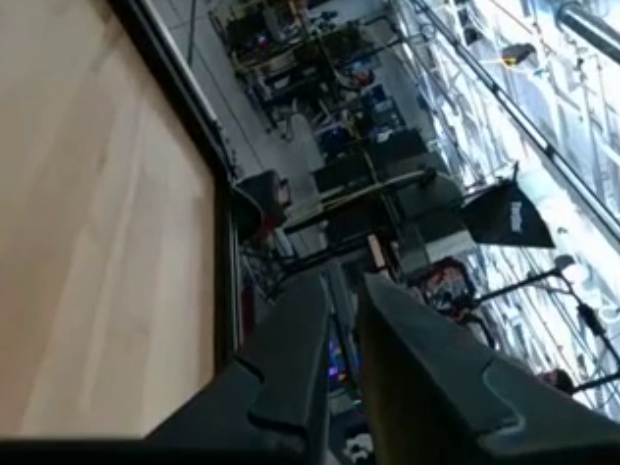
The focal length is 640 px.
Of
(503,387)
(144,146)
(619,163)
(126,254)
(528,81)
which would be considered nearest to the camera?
(503,387)

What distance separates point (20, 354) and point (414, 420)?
0.917 feet

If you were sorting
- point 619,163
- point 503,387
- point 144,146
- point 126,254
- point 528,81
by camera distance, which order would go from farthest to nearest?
point 528,81, point 619,163, point 144,146, point 126,254, point 503,387

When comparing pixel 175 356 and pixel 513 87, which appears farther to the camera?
pixel 513 87

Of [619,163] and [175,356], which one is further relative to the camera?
[619,163]

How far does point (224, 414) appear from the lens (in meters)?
0.06

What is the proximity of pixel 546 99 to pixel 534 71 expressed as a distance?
22.9 centimetres

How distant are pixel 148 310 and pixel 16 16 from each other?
0.24 metres

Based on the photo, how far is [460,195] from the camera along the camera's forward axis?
11.991 feet

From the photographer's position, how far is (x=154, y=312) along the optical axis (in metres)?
0.48

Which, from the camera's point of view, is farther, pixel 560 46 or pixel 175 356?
pixel 560 46

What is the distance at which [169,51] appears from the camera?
2.510 ft

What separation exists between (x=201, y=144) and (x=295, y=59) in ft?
13.62

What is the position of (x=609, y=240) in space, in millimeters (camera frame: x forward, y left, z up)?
(4721, -2138, -49)

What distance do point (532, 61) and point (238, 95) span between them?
7.419 feet

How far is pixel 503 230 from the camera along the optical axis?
331.6 centimetres

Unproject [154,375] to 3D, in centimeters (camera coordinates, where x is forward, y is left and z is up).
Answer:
(43.7, 10.8, -9.8)

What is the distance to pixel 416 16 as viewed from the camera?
4.87m

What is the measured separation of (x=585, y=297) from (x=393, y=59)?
227.1 cm

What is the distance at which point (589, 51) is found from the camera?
4.33m

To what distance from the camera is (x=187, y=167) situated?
28.25 inches

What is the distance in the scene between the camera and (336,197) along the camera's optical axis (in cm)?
408.6

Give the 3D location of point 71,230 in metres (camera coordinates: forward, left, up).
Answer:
(0.404, 0.155, 0.001)
